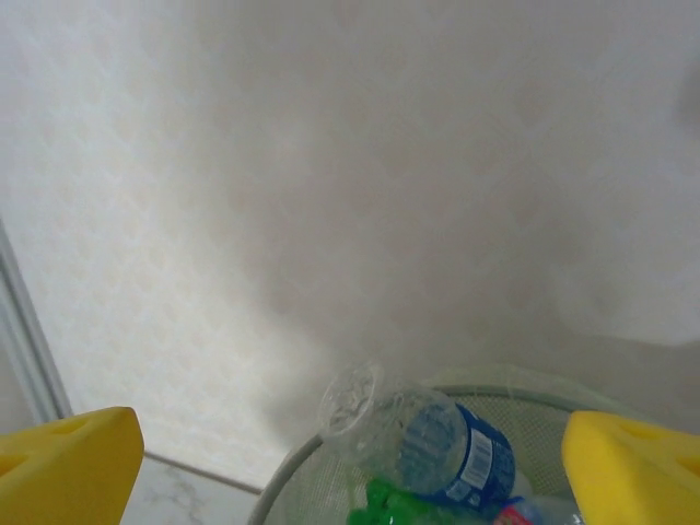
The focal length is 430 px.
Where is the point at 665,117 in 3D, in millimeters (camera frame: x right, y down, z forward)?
(193, -91, 261)

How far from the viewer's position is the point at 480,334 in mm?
366

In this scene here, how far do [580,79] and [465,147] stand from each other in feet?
0.266

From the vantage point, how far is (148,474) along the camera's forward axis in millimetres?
618

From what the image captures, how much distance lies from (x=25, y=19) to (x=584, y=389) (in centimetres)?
60.2

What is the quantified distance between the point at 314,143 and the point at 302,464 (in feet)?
0.788

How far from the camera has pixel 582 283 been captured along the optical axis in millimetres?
319

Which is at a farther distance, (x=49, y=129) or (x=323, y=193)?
(x=49, y=129)

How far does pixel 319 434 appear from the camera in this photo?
0.275 meters

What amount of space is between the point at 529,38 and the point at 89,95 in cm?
41.2

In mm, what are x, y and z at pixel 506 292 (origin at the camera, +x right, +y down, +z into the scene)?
(126, 21, 343)

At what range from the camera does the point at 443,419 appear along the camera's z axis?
0.856 feet

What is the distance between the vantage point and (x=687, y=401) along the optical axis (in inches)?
12.71

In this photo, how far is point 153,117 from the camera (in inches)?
16.10

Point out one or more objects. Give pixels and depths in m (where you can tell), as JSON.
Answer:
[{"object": "blue label", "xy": [432, 436], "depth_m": 0.257}, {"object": "green bottle", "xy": [399, 511]}]

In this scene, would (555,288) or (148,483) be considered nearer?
(555,288)

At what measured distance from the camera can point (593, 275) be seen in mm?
313

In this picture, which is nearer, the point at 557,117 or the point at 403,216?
the point at 557,117
